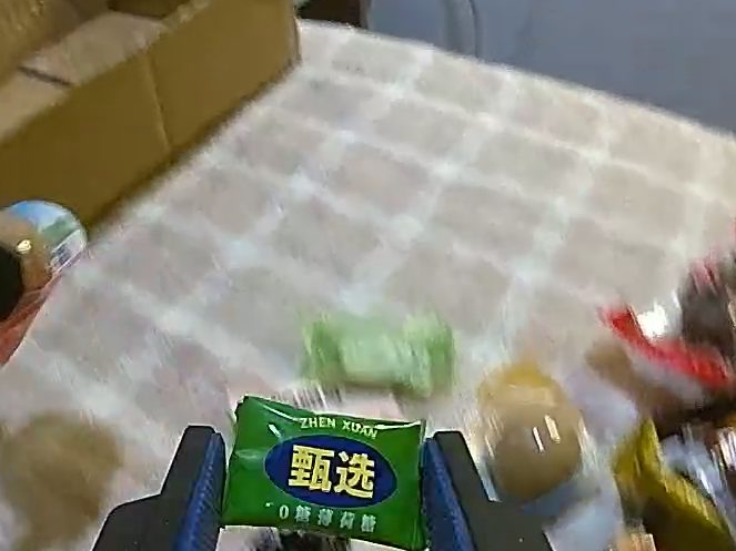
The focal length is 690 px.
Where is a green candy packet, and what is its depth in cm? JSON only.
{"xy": [301, 468], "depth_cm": 11.8}
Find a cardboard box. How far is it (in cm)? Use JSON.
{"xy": [73, 18], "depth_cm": 39.1}
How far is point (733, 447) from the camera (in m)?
0.159
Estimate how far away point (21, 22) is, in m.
0.365
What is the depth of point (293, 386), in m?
0.210
